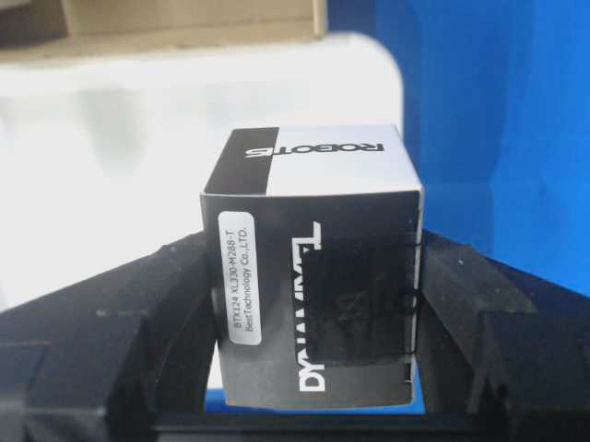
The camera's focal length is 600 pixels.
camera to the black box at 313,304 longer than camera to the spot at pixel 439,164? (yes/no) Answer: no
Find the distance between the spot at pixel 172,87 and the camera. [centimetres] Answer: 35.3 cm
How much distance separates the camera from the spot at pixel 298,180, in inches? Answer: 5.3 in
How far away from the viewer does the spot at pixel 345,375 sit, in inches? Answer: 5.7 in
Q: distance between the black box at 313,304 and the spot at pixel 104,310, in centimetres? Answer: 5.6 cm
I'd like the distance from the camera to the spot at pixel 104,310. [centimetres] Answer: 9.3 cm
